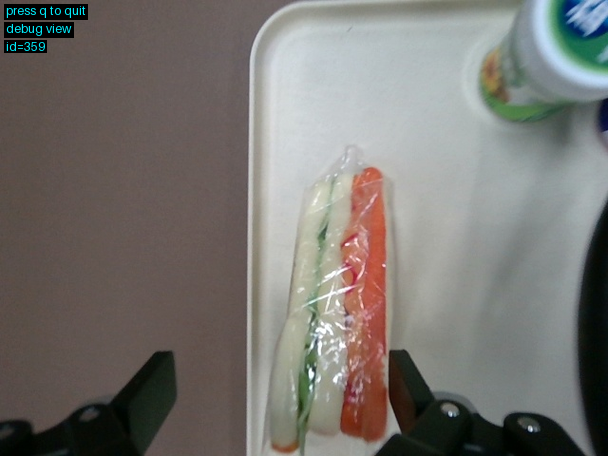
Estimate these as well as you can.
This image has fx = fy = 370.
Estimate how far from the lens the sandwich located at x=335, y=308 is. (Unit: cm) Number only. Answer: 17.0
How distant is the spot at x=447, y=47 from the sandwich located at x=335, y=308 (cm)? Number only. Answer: 16.1
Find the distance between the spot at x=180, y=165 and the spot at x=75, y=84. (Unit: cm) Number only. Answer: 9.8
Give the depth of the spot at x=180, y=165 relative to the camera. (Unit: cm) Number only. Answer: 25.0
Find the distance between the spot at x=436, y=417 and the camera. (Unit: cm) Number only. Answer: 9.3
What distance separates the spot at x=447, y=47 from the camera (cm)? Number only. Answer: 20.8
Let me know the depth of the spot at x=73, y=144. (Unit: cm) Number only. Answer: 26.5
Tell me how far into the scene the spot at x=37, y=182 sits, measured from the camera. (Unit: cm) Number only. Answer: 27.5
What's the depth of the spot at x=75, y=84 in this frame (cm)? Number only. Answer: 25.8
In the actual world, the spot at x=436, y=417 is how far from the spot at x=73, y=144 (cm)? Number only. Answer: 28.8
